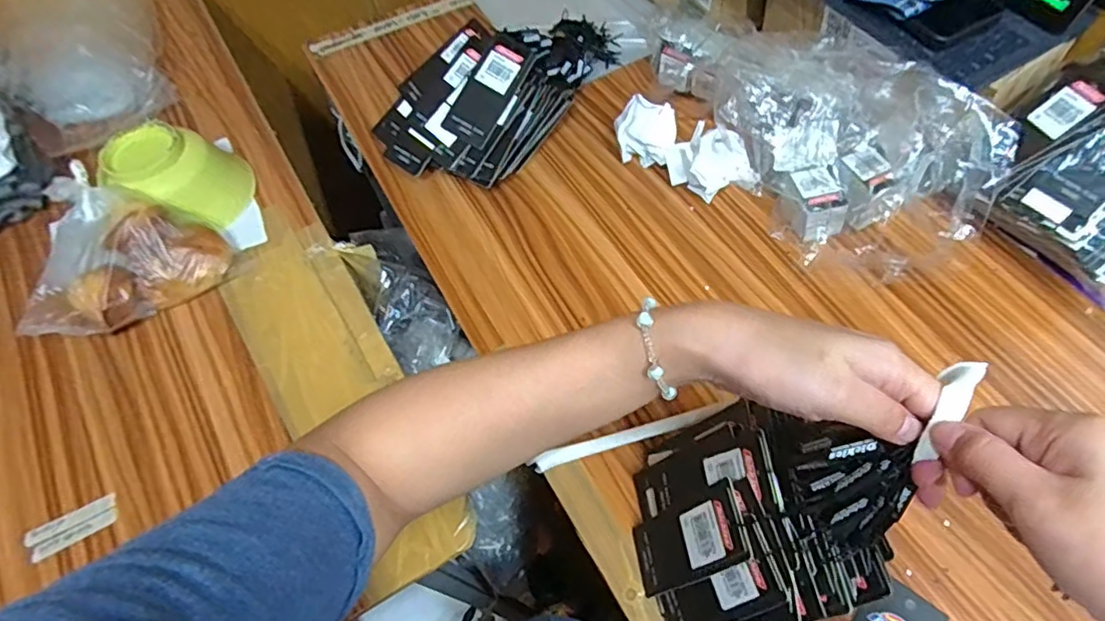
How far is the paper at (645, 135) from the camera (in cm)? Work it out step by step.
Edge pixels: (643, 95), (643, 167)
Real size ≈ 7.2 cm
Size in the image = 167 - 95 = 72 px
Focal length ≈ 590 px
Distance from the camera = focal length × real size / size in the image = 590 × 7.2 / 72 = 59.0 cm
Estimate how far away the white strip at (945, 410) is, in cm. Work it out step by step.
Edge pixels: (967, 361), (919, 463)
Real size ≈ 5.2 cm
Size in the image = √((967 - 919)² + (463 - 361)²) = 113 px
Distance from the camera = focal length × real size / size in the image = 590 × 5.2 / 113 = 27.2 cm
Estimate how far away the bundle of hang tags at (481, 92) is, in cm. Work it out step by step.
Edge pixels: (565, 17), (414, 175)
Real size ≈ 23.2 cm
Size in the image = √((565 - 414)² + (175 - 17)²) = 219 px
Distance from the camera = focal length × real size / size in the image = 590 × 23.2 / 219 = 62.5 cm
